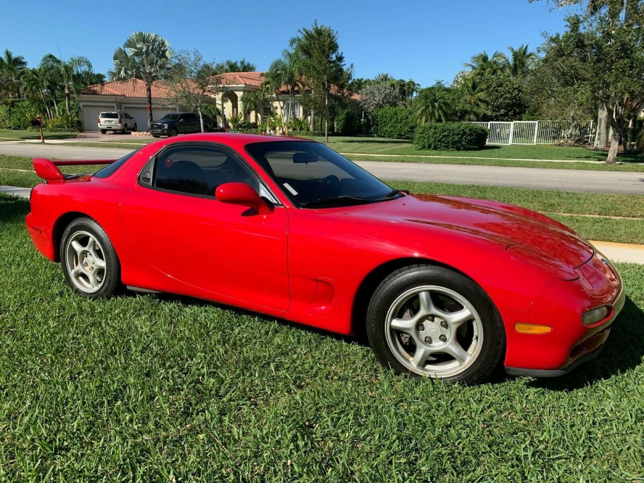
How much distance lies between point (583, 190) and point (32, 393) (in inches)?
465

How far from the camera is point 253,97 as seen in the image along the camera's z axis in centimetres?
4478

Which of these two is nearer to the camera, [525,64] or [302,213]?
[302,213]

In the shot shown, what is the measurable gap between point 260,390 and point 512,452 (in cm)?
131

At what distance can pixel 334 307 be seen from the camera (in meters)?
2.93

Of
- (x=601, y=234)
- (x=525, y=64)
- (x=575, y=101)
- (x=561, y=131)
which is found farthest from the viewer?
(x=525, y=64)

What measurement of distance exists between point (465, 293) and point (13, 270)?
167 inches

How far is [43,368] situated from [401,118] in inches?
1453

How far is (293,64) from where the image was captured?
38844 mm

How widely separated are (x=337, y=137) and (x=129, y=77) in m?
28.1

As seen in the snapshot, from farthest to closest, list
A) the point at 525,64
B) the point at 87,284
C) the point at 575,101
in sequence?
the point at 525,64, the point at 575,101, the point at 87,284

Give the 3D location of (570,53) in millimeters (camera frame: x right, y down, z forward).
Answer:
(8700, -6560, 17125)

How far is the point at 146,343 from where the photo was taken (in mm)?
3238

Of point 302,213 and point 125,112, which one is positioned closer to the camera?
point 302,213

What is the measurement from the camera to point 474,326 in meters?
2.60

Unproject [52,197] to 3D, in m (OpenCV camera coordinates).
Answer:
(-2.26, -0.37, 4.12)

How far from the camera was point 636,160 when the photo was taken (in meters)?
21.2

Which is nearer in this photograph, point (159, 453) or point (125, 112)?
point (159, 453)

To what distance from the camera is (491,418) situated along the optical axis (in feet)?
8.06

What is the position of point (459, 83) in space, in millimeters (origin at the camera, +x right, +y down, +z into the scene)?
(14250, -16362, 50688)

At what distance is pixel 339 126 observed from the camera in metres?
43.0

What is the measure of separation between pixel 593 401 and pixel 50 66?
55.4 m

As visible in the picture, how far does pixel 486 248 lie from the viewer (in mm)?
2598
